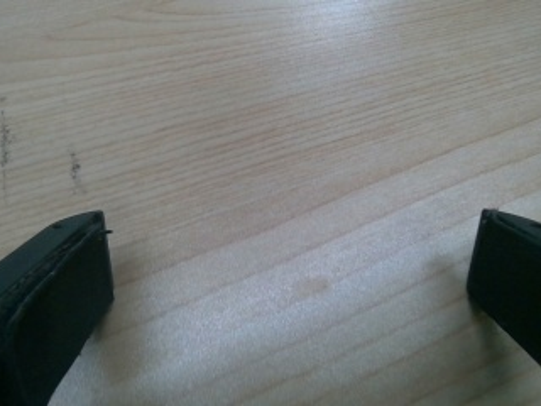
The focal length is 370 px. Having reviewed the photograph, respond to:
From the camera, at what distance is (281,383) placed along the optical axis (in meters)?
0.087

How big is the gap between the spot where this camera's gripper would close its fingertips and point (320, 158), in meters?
0.025

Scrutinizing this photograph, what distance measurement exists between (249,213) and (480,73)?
0.098 metres

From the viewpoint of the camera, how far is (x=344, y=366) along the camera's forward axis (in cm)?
8.9

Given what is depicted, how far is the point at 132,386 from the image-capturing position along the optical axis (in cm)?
8.5

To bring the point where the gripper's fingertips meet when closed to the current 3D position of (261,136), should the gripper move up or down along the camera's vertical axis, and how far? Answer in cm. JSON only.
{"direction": "up", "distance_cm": 2.9}

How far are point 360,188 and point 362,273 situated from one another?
2.6 cm

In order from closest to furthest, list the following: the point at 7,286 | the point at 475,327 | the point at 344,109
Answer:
the point at 7,286, the point at 475,327, the point at 344,109

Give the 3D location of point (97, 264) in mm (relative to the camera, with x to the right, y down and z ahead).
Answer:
(-37, 13, 76)

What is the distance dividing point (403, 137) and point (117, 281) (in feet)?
0.316

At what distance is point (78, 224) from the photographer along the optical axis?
0.073m

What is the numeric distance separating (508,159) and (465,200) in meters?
0.022

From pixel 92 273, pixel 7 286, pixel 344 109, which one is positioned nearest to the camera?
pixel 7 286

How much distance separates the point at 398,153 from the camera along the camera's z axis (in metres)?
0.117

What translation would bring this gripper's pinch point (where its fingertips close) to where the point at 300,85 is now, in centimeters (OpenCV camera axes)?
(0.7, -4.8, 1.5)

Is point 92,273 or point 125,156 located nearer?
point 92,273

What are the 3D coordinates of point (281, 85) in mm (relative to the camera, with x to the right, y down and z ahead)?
(4, -41, 128)

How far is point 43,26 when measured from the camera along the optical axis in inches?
5.48

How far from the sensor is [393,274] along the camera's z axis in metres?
0.100

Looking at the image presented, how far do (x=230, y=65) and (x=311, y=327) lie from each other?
0.093 m

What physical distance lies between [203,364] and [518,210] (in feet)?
0.320

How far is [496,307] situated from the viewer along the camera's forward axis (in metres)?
0.081

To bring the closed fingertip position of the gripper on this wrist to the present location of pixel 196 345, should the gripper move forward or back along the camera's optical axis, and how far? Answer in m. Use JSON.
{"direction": "back", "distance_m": 0.024}

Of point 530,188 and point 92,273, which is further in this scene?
point 530,188

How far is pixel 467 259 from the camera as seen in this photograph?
0.335 feet

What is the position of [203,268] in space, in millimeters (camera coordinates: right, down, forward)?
(-18, 18, 99)

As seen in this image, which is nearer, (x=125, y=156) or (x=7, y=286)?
(x=7, y=286)
